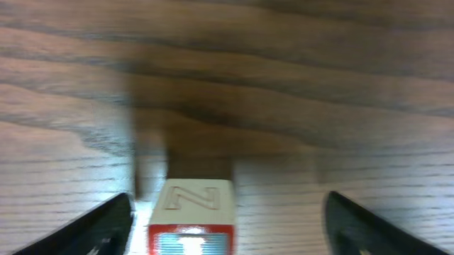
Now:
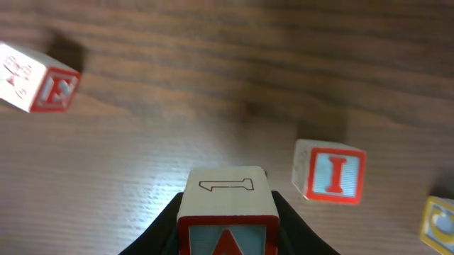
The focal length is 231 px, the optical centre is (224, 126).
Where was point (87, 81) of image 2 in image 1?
out of view
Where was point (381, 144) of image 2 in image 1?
[287, 175]
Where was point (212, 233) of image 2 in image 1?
moved
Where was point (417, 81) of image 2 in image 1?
[340, 82]
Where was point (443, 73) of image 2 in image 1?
[376, 68]
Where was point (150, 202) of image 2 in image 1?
out of view
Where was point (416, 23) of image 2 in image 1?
out of view
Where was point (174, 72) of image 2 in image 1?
out of view
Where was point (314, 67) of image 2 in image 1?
[179, 66]
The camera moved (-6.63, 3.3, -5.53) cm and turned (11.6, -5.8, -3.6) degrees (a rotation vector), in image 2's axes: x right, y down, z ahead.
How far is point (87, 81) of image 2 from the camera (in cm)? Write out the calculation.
Same point in image 1: out of view, so can't triangulate
Depth by eye ~ 15.9 cm
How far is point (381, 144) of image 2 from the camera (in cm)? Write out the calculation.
Same point in image 1: (287, 175)
Lens distortion: small
With the camera's turn undone = (287, 175) rotated by (-11.6, 5.8, 3.6) degrees = (313, 235)
Parallax in y = 235 - 144 = 91 px
Pixels from centre = 235 - 126 = 109 px
Depth = (focal length * move down - pixels from centre * move ahead) / parallax = (231 * 3.3 - 109 * (-5.53)) / 91 = (762.3 - (-602.77)) / 91 = 1365.07 / 91 = 15.0 cm
